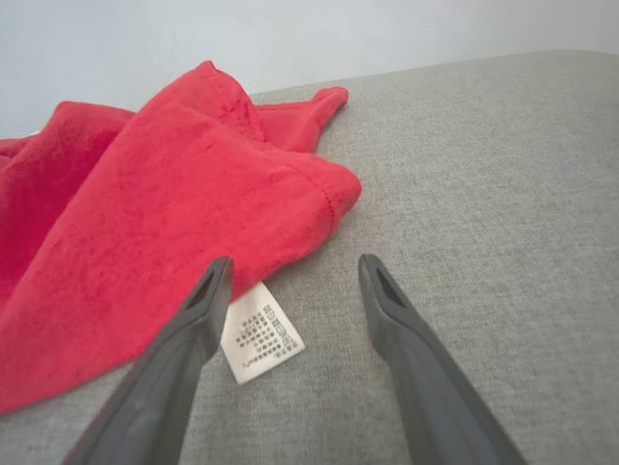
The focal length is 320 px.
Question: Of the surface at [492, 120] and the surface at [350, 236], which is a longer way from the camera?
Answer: surface at [492, 120]

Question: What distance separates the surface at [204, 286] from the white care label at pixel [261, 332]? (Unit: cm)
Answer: 3.3

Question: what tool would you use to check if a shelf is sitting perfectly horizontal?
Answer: a spirit level

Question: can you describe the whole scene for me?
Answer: a bunched-up red cloth lies on the left side of a plain grey surface, with a small tag sticking out from under its edge. two dark gripper fingers reach in from the bottom, and there's a pale, plain background behind the surface.

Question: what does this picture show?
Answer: a gripper's two dark fingers are over a grey surface next to a crumpled piece of red fabric with a white tag poking out.

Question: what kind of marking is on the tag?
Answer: small printed dark characters in rows

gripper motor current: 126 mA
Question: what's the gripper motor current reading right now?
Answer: the gripper motor current is 126 mA.

